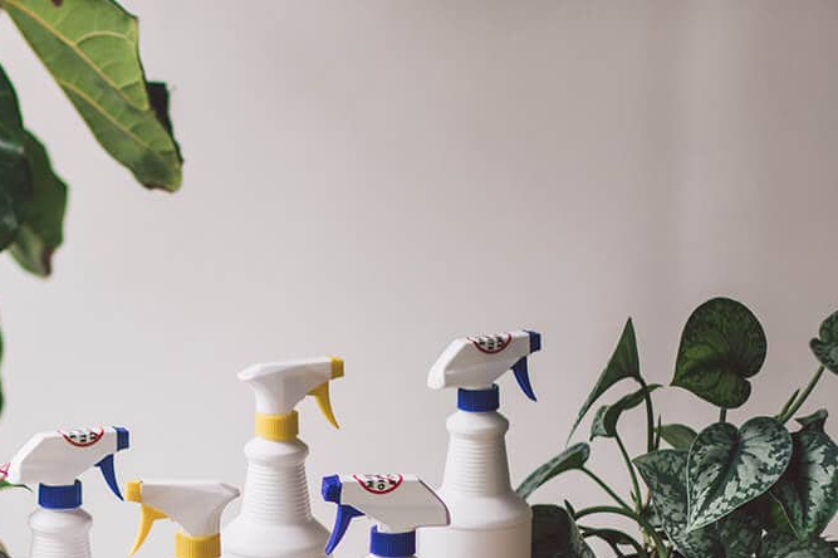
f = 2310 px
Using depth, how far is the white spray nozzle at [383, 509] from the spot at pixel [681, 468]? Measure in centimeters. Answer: Roughly 27.0 centimeters
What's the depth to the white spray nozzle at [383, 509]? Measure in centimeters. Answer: Roughly 159.5 centimeters
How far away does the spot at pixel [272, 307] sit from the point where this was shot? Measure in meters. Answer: Roughly 2.247 meters
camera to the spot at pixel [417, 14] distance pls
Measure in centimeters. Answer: Roughly 214.3 centimeters
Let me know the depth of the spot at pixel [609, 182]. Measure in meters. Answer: Roughly 2.134 meters
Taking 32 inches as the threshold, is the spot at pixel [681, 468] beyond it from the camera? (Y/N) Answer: Y
